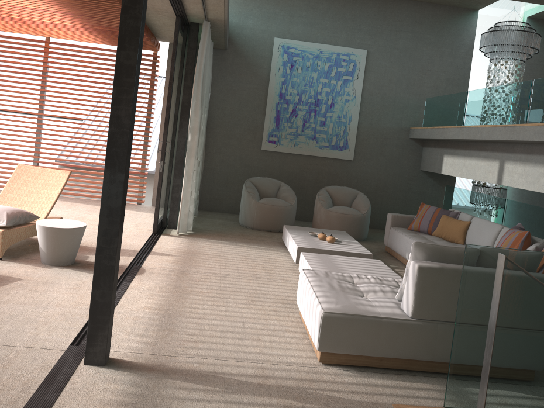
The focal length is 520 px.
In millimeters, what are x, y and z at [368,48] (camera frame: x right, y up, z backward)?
(1787, 2873, -9352)

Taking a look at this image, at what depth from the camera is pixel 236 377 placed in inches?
126

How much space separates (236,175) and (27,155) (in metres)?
3.73

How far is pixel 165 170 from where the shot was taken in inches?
288

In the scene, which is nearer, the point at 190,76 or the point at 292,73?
the point at 190,76

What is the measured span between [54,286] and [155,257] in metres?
1.41

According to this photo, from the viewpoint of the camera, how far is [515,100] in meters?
6.56

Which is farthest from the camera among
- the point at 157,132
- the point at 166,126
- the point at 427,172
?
the point at 157,132

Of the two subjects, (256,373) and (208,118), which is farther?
(208,118)

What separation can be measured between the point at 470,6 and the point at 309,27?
301cm

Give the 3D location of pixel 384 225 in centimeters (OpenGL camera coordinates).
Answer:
(212, -40, -983)

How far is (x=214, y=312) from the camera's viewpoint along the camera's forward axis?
4.27 meters

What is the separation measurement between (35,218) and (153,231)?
1.71 m

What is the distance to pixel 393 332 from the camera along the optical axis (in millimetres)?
3495

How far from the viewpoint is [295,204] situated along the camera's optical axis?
839 cm

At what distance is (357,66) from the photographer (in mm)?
9348

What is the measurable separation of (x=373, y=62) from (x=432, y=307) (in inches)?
268

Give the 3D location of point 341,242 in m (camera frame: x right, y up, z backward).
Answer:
(0.88, -0.49, -6.61)

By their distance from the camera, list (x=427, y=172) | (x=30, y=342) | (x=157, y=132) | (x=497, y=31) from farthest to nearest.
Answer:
1. (x=157, y=132)
2. (x=427, y=172)
3. (x=497, y=31)
4. (x=30, y=342)

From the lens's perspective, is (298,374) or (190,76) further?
(190,76)

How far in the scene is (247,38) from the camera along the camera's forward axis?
913 centimetres

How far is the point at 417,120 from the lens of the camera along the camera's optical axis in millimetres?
9614

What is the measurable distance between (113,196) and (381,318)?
6.19ft
